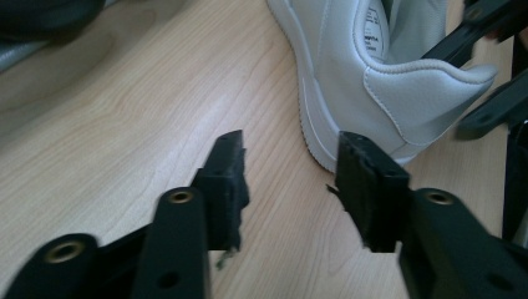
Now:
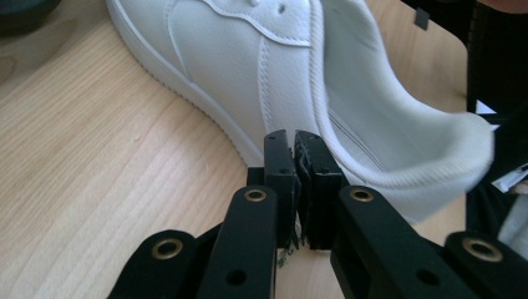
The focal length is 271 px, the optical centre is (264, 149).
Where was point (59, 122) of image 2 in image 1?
[188, 59]
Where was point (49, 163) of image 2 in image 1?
[186, 87]
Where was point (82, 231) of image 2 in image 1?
[214, 136]
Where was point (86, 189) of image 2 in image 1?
[213, 108]
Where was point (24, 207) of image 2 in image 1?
[175, 115]
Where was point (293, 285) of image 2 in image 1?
hidden
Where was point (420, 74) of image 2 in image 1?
hidden
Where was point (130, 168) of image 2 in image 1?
[241, 97]
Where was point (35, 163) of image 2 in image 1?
[177, 86]
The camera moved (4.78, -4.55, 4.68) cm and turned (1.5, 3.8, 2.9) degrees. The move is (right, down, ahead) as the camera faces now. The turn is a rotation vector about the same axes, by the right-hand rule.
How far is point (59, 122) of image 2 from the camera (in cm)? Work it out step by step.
Same point in image 1: (188, 59)
Lens distortion: small
Corrected for the turn = (188, 59) rotated by (-1.5, -3.8, -2.9) degrees = (165, 69)
Shift in x = 165 − 59 = 106 px
Pixels from centre = 165 − 264 = -99 px
Depth = (focal length × move right − pixels from centre × move ahead) ÷ shift = (271 × 4.78 − (-99) × 4.68) ÷ 106 = (1295.38 − (-463.32)) ÷ 106 = 1758.7 ÷ 106 = 16.6 cm
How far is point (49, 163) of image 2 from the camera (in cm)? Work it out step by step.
Same point in image 1: (186, 87)
Lens distortion: small
Corrected for the turn = (186, 87) rotated by (-1.5, -3.8, -2.9) degrees = (164, 98)
Shift in x = 164 − 49 = 115 px
Pixels from centre = 164 − 264 = -100 px
Depth = (focal length × move right − pixels from centre × move ahead) ÷ shift = (271 × 4.78 − (-100) × 4.68) ÷ 115 = (1295.38 − (-468)) ÷ 115 = 1763.38 ÷ 115 = 15.3 cm
